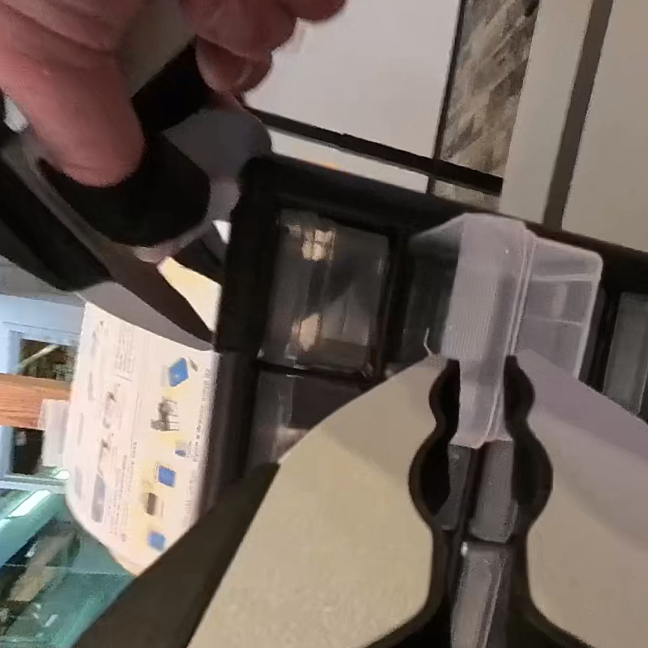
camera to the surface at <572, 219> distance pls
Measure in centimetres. Somewhere near 44.6 centimetres.
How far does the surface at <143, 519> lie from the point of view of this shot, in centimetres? I'd estimate 52.8 centimetres.
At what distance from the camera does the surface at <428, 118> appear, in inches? Somewhere near 184.2 inches.
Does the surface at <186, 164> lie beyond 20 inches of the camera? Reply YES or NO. NO
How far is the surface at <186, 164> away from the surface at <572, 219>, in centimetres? Straight line: 33.9 centimetres.
